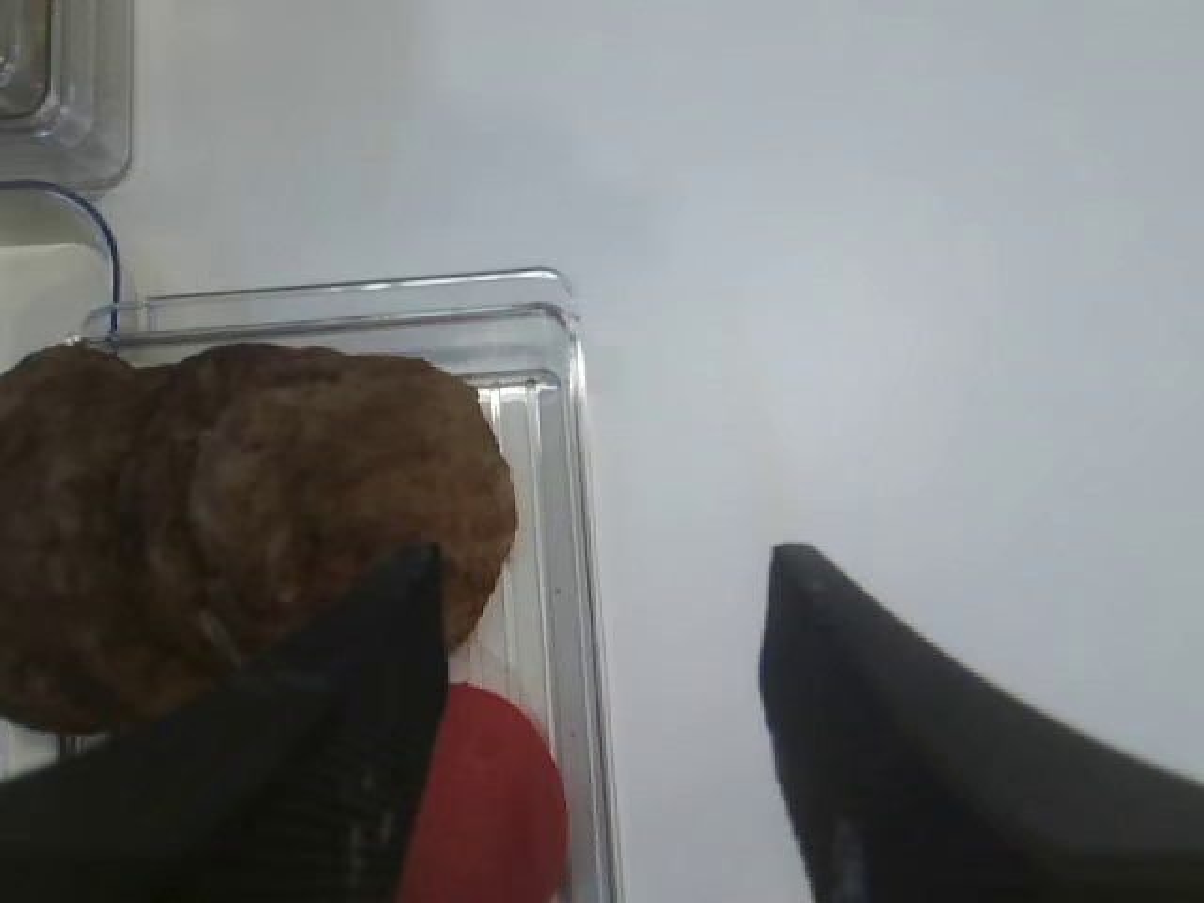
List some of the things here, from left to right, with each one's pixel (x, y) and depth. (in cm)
1. clear plastic container: [66, 64], 25.8 cm
2. brown meat patty: [79, 653], 20.3 cm
3. brown meat patty: [275, 476], 21.3 cm
4. red round object: [491, 826], 24.7 cm
5. clear plastic tray: [510, 335], 28.2 cm

